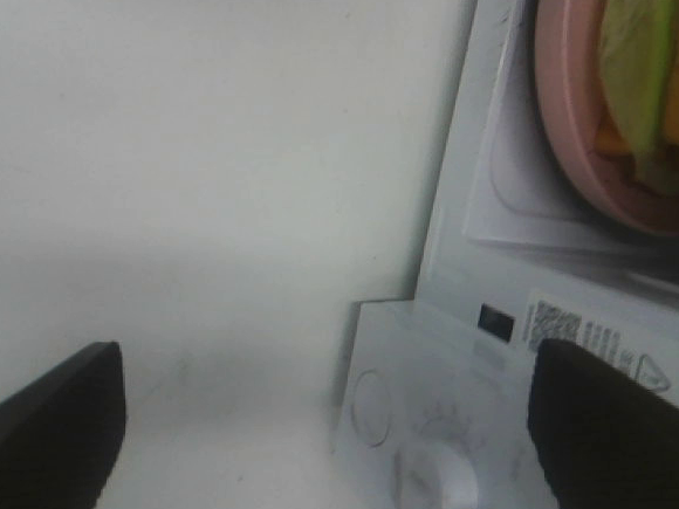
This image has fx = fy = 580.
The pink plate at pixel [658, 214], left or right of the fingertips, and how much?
For the fingers to line up with the pink plate at pixel [658, 214], the hand should shift 18.1 centimeters right.
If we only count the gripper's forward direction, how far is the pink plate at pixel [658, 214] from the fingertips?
The forward distance from the fingertips along the tool axis to the pink plate at pixel [658, 214] is 19.4 centimeters.
